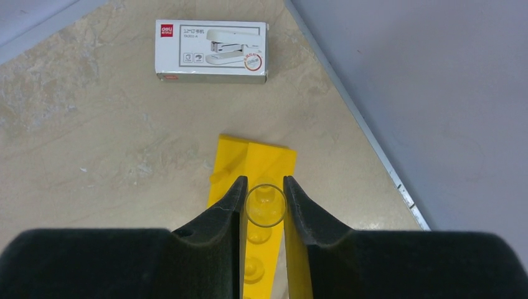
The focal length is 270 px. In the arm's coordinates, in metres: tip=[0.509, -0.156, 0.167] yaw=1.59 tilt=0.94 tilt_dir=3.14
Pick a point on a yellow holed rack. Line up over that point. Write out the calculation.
Yellow holed rack: pixel (261, 161)
Where the gripper would land: (264, 176)
Error right in the picture ≈ -0.003 m
Error up in the picture ≈ 0.012 m
Picture right, in the arm's axes = (cos(yaw), sin(yaw)) = (cos(1.59), sin(1.59)) = (-0.019, 1.000)
Picture up, in the arm's axes = (-sin(yaw), cos(yaw)) = (-1.000, -0.019)
Move = error right × picture right + error up × picture up = -0.003 × (-0.019, 1.000) + 0.012 × (-1.000, -0.019) = (-0.012, -0.003) m
New position = tip + move = (0.509, -0.156) + (-0.012, -0.003) = (0.497, -0.159) m
Distance to move = √((-0.012)² + (-0.003)²) = 0.012 m
Lined up before the move (within 0.02 m)? 0.012 < 0.02, so yes
